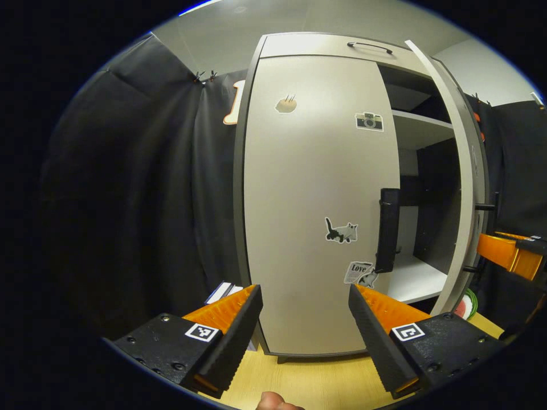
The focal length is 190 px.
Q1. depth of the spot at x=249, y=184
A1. 26.3 centimetres

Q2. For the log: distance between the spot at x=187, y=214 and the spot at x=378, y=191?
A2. 57.6 centimetres

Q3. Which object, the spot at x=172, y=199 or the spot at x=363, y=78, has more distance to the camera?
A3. the spot at x=172, y=199

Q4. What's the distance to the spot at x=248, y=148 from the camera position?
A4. 25.9 centimetres

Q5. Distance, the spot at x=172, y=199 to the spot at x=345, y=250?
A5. 52.9 centimetres

